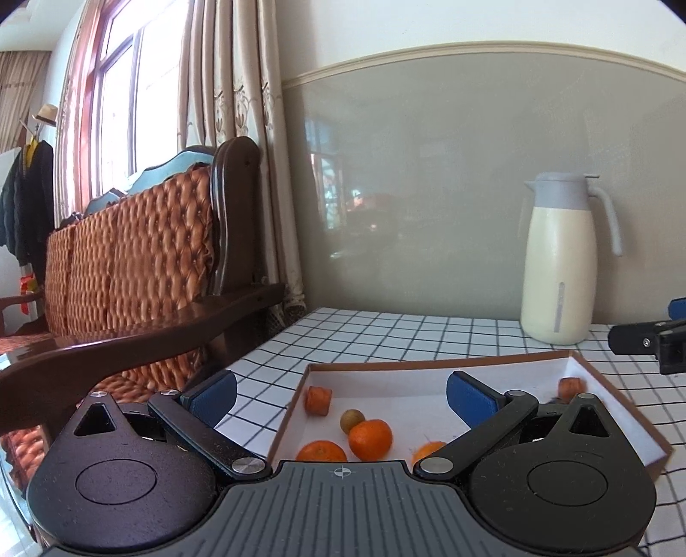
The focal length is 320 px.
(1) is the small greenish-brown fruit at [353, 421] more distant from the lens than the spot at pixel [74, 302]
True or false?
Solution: false
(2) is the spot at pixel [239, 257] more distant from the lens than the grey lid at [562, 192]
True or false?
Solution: true
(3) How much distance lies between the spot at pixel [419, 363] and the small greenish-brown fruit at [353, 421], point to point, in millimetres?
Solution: roughly 107 millimetres
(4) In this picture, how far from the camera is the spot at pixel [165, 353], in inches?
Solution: roughly 16.4 inches
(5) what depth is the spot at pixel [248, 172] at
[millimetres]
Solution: roughly 644 millimetres
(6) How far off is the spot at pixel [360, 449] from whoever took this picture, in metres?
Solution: roughly 0.254 metres
